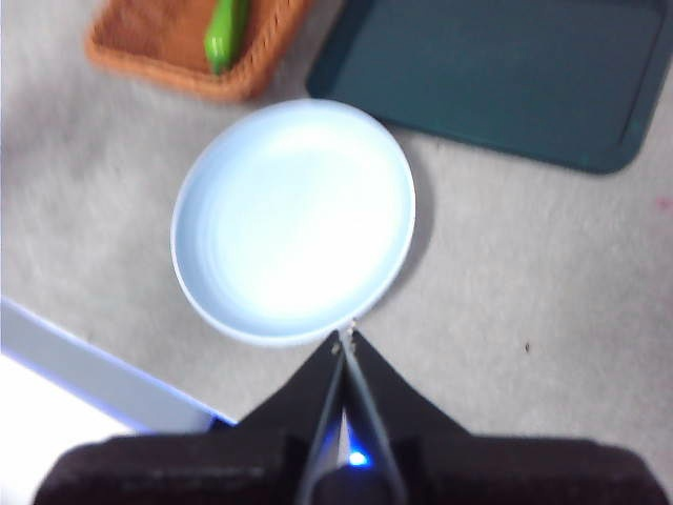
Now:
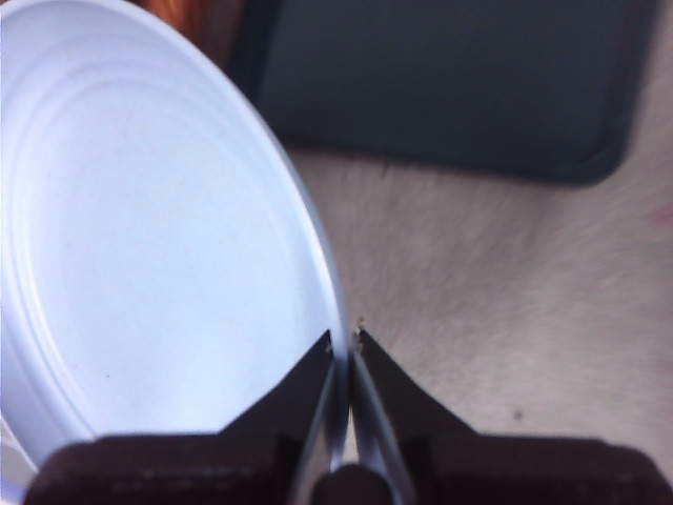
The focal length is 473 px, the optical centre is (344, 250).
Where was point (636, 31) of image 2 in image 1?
[654, 62]
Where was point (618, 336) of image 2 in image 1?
[622, 293]
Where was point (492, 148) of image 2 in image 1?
[531, 138]
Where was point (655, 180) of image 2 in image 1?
[661, 174]
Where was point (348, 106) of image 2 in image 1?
[414, 96]
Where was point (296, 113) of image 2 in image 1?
[369, 97]
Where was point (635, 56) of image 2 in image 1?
[652, 80]
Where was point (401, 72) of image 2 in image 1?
[461, 74]
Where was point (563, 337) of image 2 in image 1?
[575, 290]
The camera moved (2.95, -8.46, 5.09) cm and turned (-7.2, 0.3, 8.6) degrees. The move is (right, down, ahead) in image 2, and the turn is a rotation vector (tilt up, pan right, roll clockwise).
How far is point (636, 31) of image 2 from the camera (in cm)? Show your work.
In image 1: (654, 62)
Lens distortion: small
With the camera's turn undone = (654, 62) rotated by (7.2, -0.3, -8.6) degrees = (633, -58)
Parallax in y = -58 - 31 = -89 px
Pixels from centre = -58 - 250 = -308 px
Depth = (focal length * move down - pixels from centre * move ahead) / parallax = (473 * (-8.46) - (-308) * 5.09) / (-89) = (-4001.58 - (-1567.72)) / (-89) = -2433.86 / (-89) = 27.3 cm
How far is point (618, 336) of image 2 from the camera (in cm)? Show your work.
In image 1: (622, 293)
Lens distortion: small
With the camera's turn undone = (622, 293) rotated by (7.2, -0.3, -8.6) degrees = (618, 192)
Parallax in y = 192 - 336 = -144 px
Pixels from centre = 192 - 250 = -58 px
Depth = (focal length * move down - pixels from centre * move ahead) / parallax = (473 * (-8.46) - (-58) * 5.09) / (-144) = (-4001.58 - (-295.22)) / (-144) = -3706.36 / (-144) = 25.7 cm
